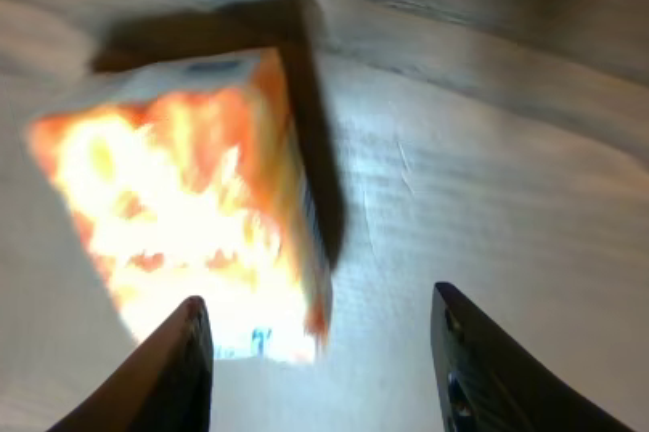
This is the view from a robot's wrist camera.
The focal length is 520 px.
Viewed through the wrist-mounted camera, the orange-and-white packet at x=163, y=146 is displaced vertically from the gripper's boresight by 2.7 centimetres up.
Laterally, the orange-and-white packet at x=163, y=146 lies away from the gripper tips by 2.9 centimetres to the left.
Along the tool axis, the orange-and-white packet at x=163, y=146 sits beyond the tool tip by 2.2 centimetres.
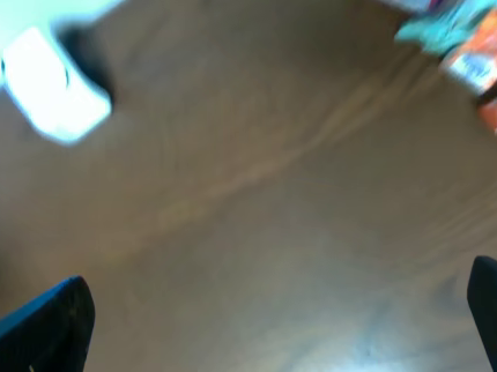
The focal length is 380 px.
Viewed through the wrist-mounted camera, the orange packet at x=483, y=59 is displaced vertically from the gripper's boresight by 1.1 centimetres up.
Laterally, the orange packet at x=483, y=59 lies away from the gripper tips by 21.1 centimetres to the right.
Along the tool axis, the orange packet at x=483, y=59 sits beyond the tool tip by 30.6 centimetres.
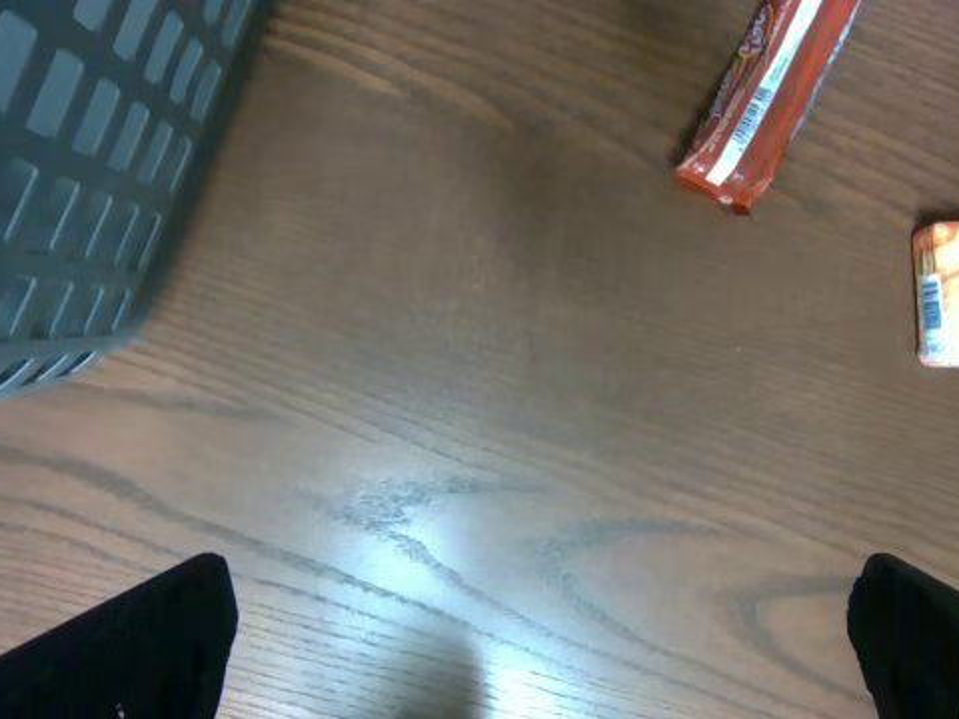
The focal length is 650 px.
Viewed through the wrist-mounted camera, the packet at x=800, y=28 is displaced vertically from the gripper's boresight by 8.0 centimetres up.
Laterally, the packet at x=800, y=28 lies away from the gripper tips by 13.1 centimetres to the right.
Along the tool axis, the packet at x=800, y=28 sits beyond the tool tip by 29.2 centimetres.
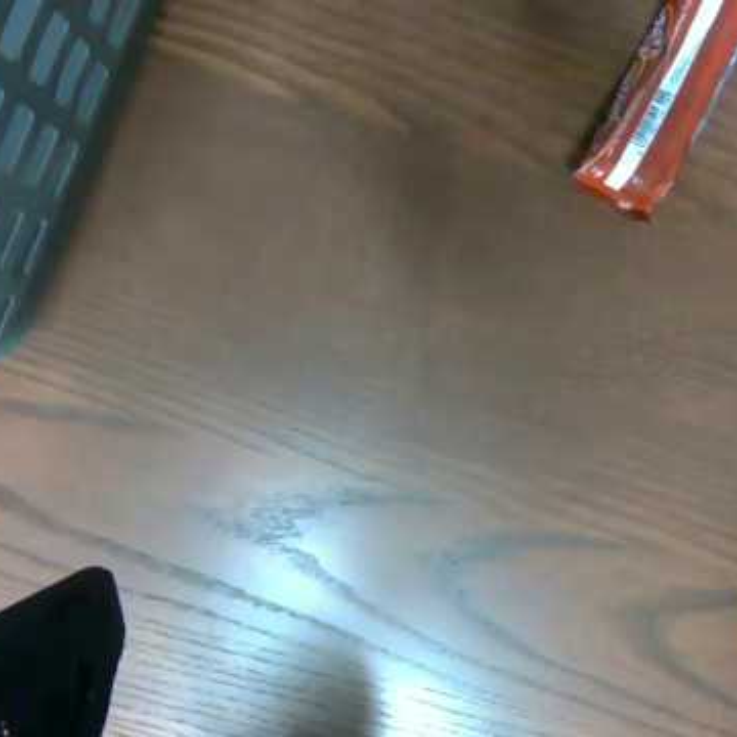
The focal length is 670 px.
Viewed through the wrist-mounted camera, the packet at x=697, y=39 is displaced vertically from the gripper's boresight by 7.5 centimetres up.
Laterally, the packet at x=697, y=39 lies away from the gripper tips by 12.9 centimetres to the right.
Along the tool axis, the packet at x=697, y=39 sits beyond the tool tip by 29.1 centimetres.
